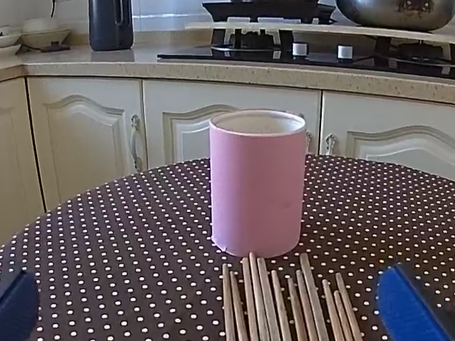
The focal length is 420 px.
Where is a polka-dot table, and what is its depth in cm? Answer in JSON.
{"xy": [103, 310], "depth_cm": 28.1}
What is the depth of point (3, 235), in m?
1.09
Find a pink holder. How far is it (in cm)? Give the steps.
Location: (258, 185)
Edge pixels: (210, 183), (303, 183)
Size in the image = 303 - 210 = 93 px
True size ≈ 7.8 cm
Depth = focal length * true size / size in the image = 420 * 7.8 / 93 = 35.2 cm
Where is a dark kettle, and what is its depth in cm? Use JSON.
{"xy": [110, 15], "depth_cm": 122.9}
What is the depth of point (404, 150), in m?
0.74
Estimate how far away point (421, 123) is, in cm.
70.4
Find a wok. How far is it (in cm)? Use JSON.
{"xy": [396, 5], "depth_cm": 79.4}
